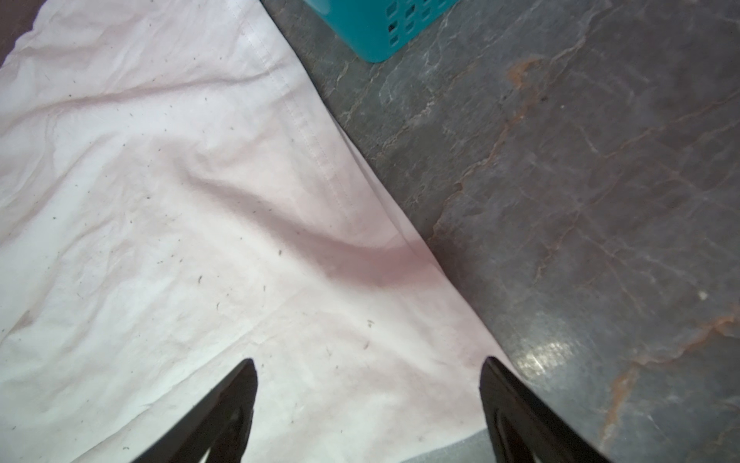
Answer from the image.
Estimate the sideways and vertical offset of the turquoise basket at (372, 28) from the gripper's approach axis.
Right: 0.6 centimeters, up: 11.2 centimeters.
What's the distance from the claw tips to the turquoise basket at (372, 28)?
Approximately 15.0 centimeters.
